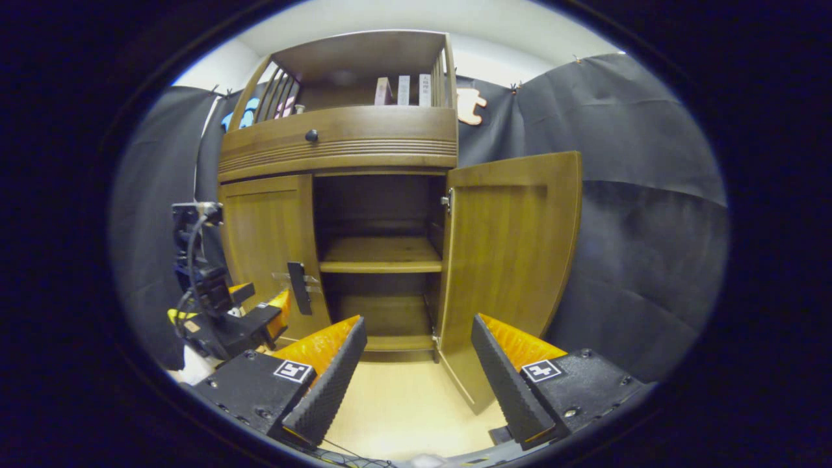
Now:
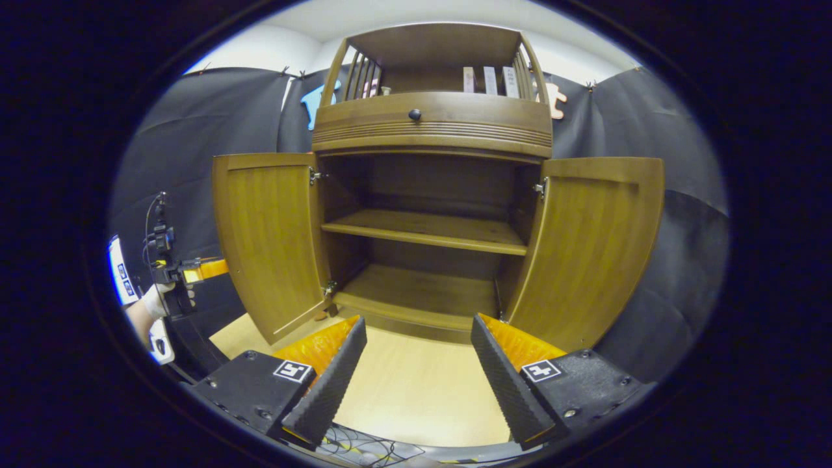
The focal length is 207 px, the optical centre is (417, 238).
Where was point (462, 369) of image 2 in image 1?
[411, 387]
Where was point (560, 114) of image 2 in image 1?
[478, 120]
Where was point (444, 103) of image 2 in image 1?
[346, 120]
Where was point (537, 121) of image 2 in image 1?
[441, 129]
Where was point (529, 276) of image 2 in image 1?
[448, 291]
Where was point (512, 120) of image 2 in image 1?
[414, 131]
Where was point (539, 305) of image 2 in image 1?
[465, 319]
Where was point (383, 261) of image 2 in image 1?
hidden
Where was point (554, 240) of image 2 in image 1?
[466, 253]
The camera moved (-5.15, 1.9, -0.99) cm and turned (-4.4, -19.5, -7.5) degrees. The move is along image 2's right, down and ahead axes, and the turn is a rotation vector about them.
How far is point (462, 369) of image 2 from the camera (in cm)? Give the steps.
In image 1: (411, 387)
Lens distortion: too large to triangulate
Depth ≈ 47.5 cm
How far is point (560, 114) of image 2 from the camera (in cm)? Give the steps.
In image 1: (478, 120)
Lens distortion: too large to triangulate
Depth ≈ 66.3 cm
